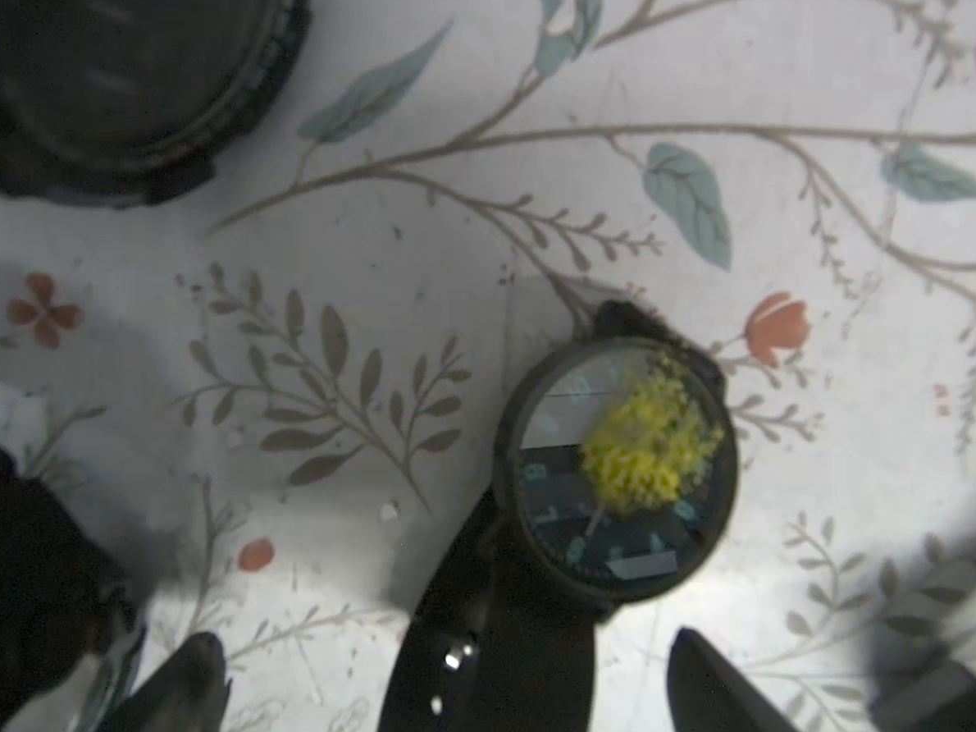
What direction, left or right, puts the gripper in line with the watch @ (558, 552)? Right, no doubt.
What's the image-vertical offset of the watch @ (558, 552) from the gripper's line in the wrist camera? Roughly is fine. Nudge it 21 mm up.
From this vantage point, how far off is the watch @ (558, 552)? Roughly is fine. 88 mm or so.
